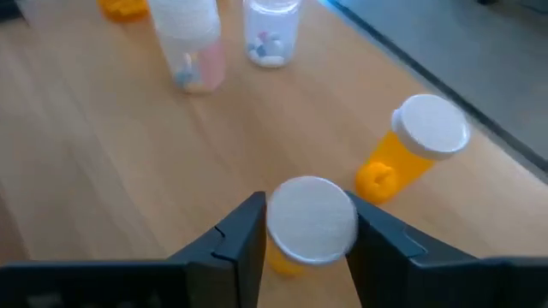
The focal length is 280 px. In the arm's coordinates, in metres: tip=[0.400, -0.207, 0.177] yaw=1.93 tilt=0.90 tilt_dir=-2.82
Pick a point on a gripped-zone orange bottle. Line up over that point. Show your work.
Gripped-zone orange bottle: at (312, 217)
Going straight down, the gripper lands at: (307, 202)
Offset right in the picture ≈ -0.002 m
Offset up in the picture ≈ -0.015 m
Picture right, in the arm's axes = (cos(yaw), sin(yaw)) = (cos(1.93), sin(1.93)) = (-0.352, 0.936)
Picture up, in the arm's axes = (-sin(yaw), cos(yaw)) = (-0.936, -0.352)
Move = offset right * picture right + offset up * picture up = -0.002 * (-0.352, 0.936) + (-0.015) * (-0.936, -0.352) = (0.015, 0.003) m
Target = tip + move = (0.400, -0.207) + (0.015, 0.003) = (0.415, -0.204) m
Length of the move = sqrt(0.015^2 + 0.003^2) = 0.015 m
Already lined up (within 0.02 m)? 0.015 < 0.02, so yes
